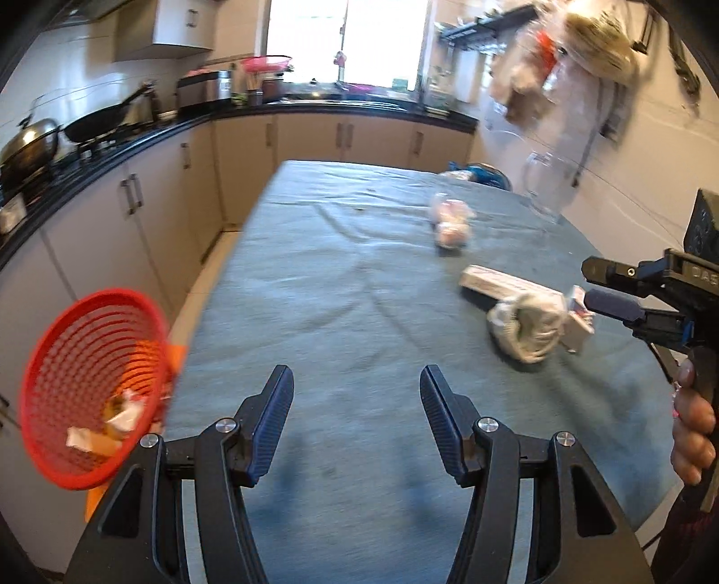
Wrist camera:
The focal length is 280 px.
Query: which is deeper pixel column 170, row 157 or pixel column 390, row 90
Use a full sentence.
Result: Between pixel column 170, row 157 and pixel column 390, row 90, the one lying at greater depth is pixel column 390, row 90.
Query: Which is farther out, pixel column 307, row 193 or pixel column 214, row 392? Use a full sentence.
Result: For pixel column 307, row 193 versus pixel column 214, row 392, the deeper object is pixel column 307, row 193.
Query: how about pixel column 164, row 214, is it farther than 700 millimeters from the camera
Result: Yes
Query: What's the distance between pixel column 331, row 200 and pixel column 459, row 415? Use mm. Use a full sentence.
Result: Measured point to point, pixel column 331, row 200 and pixel column 459, row 415 are 374 millimeters apart.
